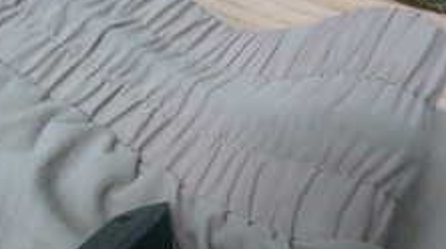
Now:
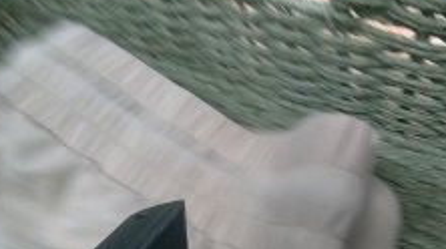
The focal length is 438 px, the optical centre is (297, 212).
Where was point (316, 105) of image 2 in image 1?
out of view
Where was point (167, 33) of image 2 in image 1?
out of view
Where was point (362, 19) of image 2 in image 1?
out of view
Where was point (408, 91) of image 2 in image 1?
out of view
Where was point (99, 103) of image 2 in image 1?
out of view
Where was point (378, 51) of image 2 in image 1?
out of view
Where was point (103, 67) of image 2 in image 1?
out of view
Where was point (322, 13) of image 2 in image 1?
out of view
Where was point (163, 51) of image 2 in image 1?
out of view
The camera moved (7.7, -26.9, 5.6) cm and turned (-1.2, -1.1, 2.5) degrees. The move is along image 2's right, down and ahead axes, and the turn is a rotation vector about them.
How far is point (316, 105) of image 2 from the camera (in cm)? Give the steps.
In image 1: out of view, so can't triangulate
Depth ≈ 21.1 cm
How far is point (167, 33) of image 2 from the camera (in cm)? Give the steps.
In image 1: out of view, so can't triangulate
Depth ≈ 21.7 cm
